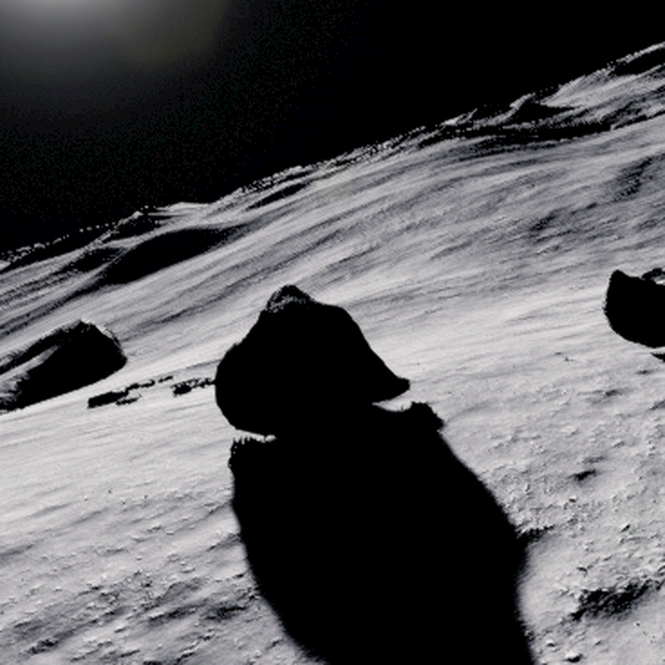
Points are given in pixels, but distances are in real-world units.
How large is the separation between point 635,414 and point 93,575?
6907mm

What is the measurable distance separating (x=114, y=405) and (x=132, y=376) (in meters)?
12.6

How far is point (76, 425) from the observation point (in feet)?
57.7

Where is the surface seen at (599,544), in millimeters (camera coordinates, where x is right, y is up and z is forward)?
(2399, -1862, 5172)

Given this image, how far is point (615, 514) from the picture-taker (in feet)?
18.2

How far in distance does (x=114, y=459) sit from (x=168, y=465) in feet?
6.16

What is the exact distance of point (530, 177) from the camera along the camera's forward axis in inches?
2606

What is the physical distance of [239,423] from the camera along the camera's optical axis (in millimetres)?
10335

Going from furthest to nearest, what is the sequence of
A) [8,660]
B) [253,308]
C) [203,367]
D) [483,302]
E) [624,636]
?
[253,308]
[203,367]
[483,302]
[8,660]
[624,636]

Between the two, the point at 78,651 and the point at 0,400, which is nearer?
the point at 78,651

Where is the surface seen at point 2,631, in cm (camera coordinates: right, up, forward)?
(-319, -289, 669)

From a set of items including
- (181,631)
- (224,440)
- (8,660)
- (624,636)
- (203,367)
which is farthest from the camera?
(203,367)

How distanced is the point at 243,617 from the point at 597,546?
322cm

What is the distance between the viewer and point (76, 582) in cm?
725

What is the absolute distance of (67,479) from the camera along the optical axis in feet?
36.9

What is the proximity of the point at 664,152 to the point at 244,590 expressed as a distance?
2408 inches

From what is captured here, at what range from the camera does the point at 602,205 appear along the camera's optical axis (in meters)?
42.6

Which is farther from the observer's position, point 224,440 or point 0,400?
point 0,400

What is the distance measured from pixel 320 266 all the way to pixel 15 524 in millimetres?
56054

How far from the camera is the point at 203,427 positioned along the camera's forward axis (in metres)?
12.7

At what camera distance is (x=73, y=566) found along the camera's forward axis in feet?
25.1

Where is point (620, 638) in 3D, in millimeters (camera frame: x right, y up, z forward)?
(2069, -2145, 4189)

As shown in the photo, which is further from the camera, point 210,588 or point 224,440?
point 224,440
